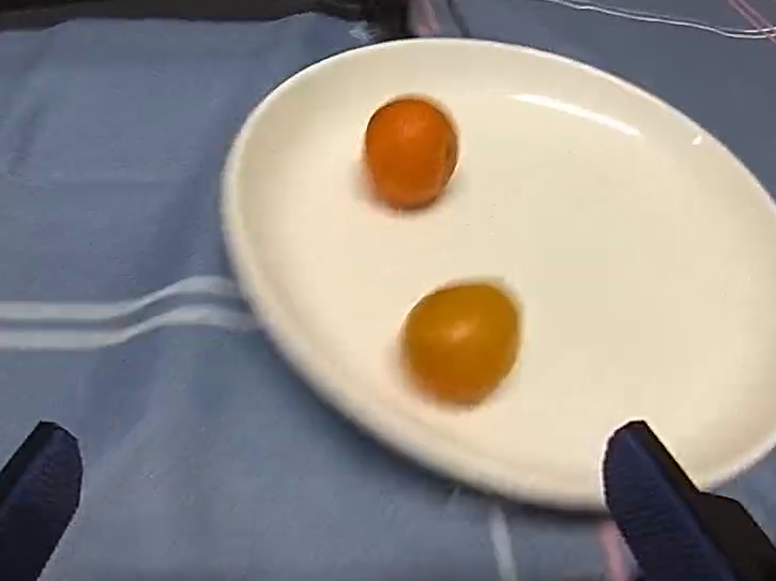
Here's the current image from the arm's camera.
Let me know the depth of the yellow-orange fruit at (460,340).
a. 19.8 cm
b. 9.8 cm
a
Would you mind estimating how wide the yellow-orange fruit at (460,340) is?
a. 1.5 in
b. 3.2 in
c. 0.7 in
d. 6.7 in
a
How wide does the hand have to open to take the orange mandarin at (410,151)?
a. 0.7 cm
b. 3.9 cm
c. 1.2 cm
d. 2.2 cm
b
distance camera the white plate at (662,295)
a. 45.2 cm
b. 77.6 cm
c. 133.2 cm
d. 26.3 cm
d
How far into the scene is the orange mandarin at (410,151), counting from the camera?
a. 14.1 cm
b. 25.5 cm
b
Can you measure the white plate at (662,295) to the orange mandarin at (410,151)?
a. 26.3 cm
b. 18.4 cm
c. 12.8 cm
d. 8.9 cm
c
